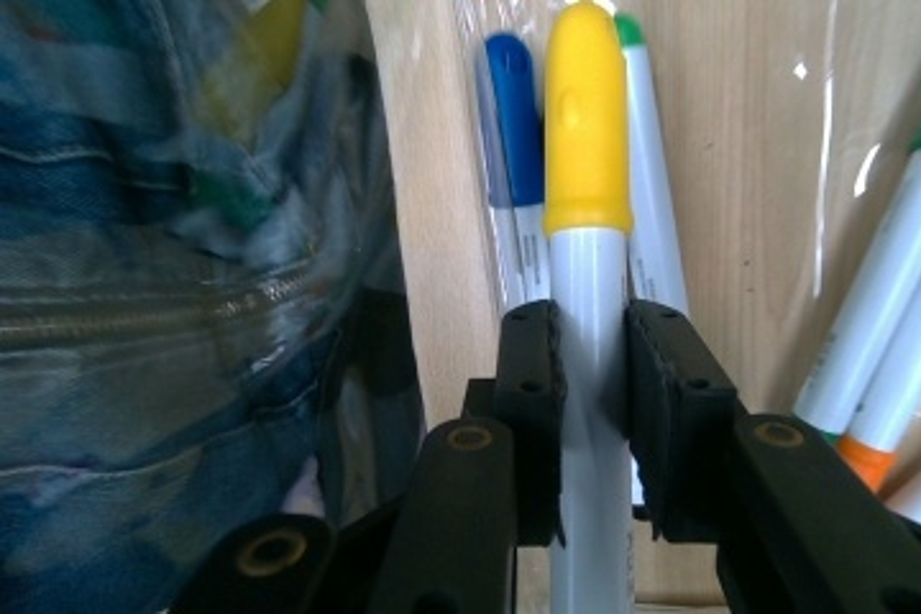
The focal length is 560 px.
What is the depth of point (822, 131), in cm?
15.5
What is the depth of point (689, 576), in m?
0.204
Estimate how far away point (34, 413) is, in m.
0.160
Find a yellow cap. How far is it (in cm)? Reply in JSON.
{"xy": [589, 141], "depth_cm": 10.9}
